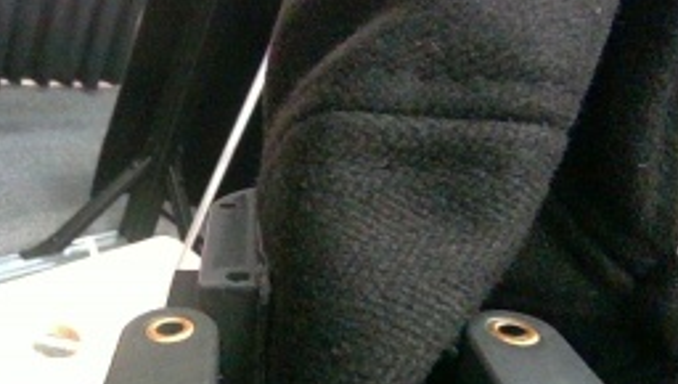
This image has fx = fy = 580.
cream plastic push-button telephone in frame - no
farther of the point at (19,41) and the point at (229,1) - the point at (19,41)
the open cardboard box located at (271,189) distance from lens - open cardboard box not found
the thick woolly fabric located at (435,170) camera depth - 8 cm
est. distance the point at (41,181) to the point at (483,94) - 187 cm
